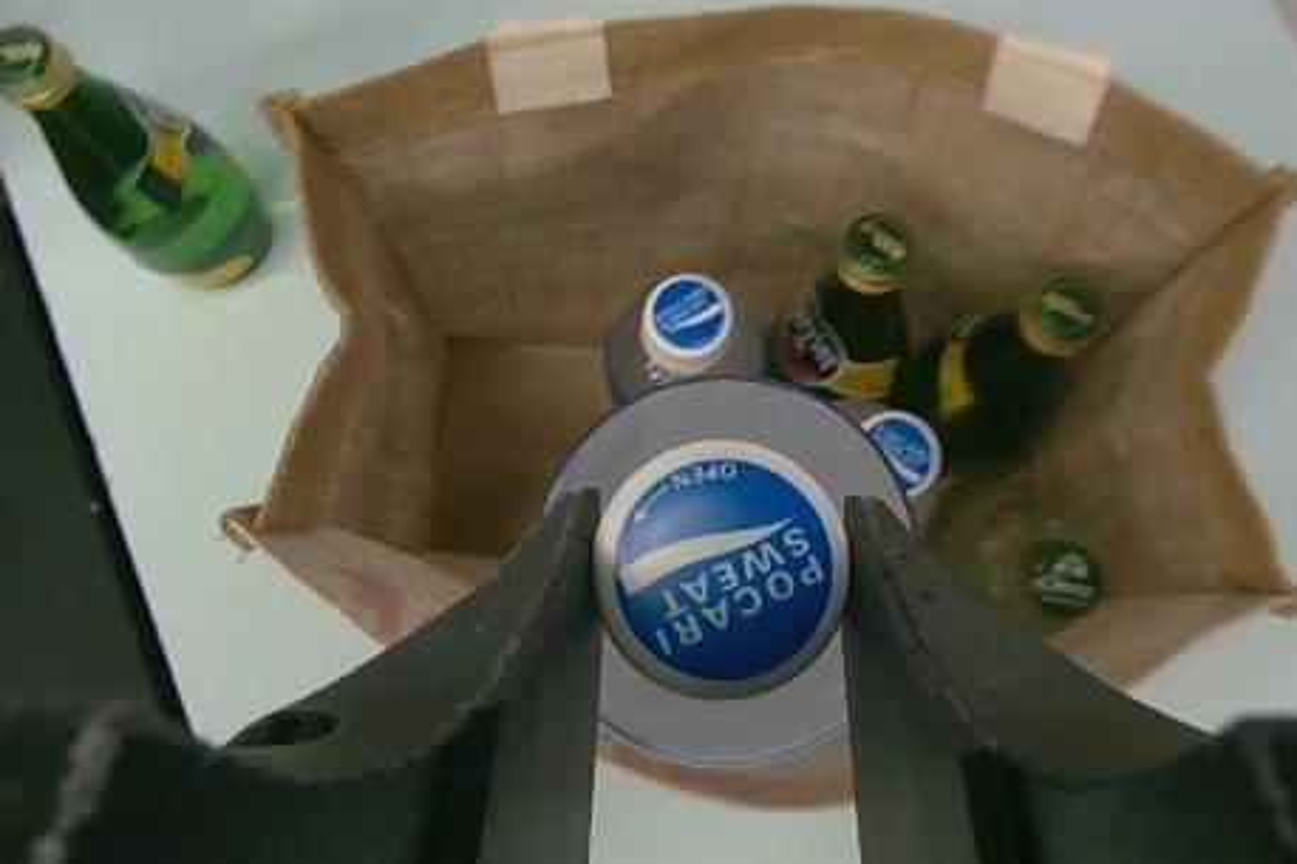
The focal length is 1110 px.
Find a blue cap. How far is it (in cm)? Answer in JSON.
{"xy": [720, 559], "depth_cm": 12.1}
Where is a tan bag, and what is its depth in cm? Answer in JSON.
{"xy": [508, 185], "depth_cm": 40.3}
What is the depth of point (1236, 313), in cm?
33.1
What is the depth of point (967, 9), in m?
0.64
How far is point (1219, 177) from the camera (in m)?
0.35
